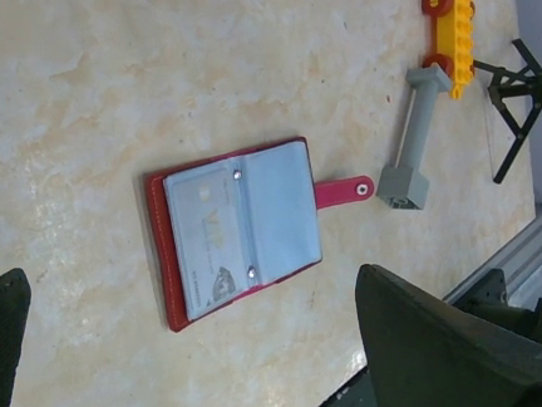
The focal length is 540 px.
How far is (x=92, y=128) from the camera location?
306 millimetres

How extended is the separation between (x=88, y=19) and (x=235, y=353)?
0.25 meters

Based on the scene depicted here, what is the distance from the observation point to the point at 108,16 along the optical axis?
12.31 inches

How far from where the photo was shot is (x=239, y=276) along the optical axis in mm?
385

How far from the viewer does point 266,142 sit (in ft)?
1.36

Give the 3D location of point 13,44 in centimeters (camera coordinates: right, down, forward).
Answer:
(-13.6, -8.4, 27.1)

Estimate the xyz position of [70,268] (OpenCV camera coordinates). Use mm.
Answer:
(-115, 37, 298)

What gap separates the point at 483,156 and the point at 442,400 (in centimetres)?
63.1

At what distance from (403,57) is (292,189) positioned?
21.5 centimetres

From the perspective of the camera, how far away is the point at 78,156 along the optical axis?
0.30 metres

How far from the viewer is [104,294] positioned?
12.41 inches

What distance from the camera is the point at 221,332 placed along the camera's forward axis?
15.19 inches

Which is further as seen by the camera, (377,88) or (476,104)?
(476,104)

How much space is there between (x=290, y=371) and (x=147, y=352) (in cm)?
14.4

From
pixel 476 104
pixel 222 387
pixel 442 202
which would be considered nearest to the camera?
pixel 222 387

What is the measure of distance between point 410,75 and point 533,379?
508 mm

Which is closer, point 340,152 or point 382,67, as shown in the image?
point 340,152

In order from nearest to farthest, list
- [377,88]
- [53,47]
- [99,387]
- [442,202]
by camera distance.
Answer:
[53,47] < [99,387] < [377,88] < [442,202]

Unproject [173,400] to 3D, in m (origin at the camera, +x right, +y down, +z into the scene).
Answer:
(-0.065, 0.131, 0.356)

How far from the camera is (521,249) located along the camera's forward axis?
30.59 inches

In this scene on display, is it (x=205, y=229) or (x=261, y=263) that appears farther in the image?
(x=261, y=263)

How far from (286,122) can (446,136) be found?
0.26 m

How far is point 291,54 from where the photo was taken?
0.43 m
